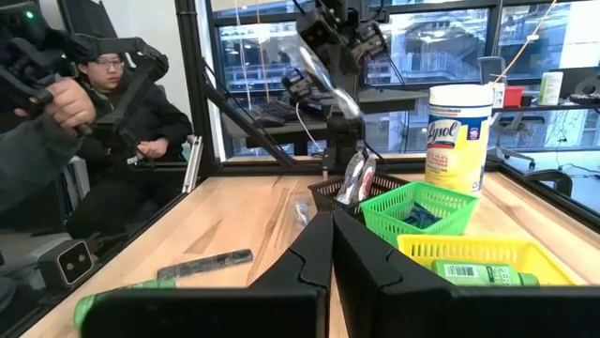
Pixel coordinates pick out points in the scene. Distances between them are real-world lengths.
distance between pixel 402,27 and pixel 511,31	1170 mm
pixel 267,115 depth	1188 mm
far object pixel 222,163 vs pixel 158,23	Pixel 158,23
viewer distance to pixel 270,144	805 mm
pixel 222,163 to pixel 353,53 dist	498 mm
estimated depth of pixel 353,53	479 mm
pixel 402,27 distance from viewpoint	3367 mm
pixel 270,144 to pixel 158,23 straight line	3122 mm
